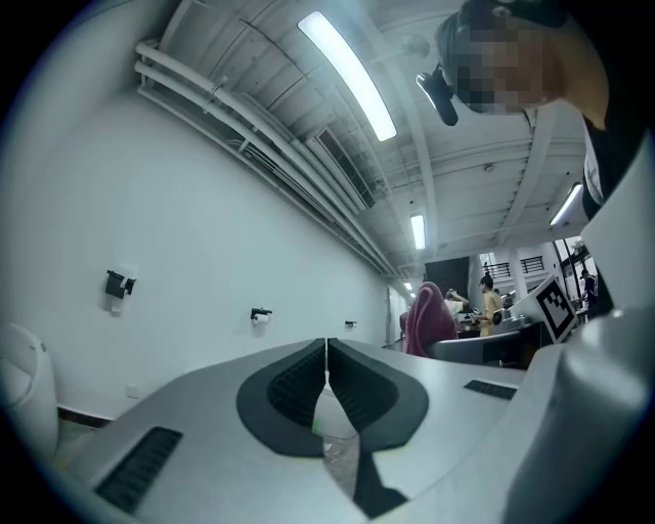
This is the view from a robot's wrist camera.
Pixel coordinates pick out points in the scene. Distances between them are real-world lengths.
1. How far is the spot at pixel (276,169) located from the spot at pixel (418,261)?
I'd say 389.9 centimeters.
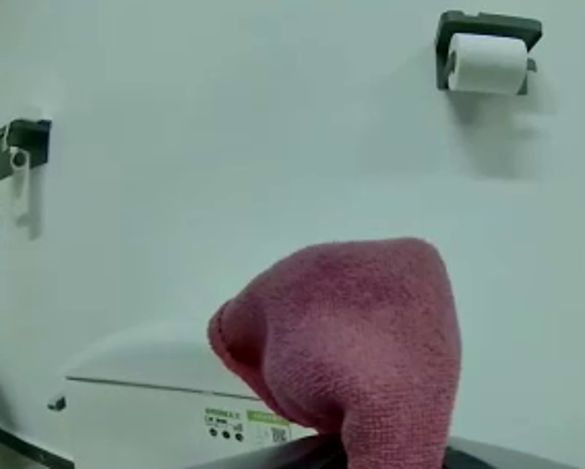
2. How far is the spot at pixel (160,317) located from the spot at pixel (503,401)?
I'd say 74.3 centimeters.
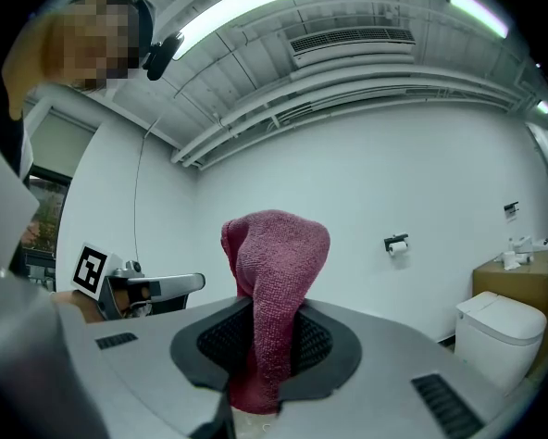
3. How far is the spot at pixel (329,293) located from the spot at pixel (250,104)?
I'd say 186.7 centimeters.
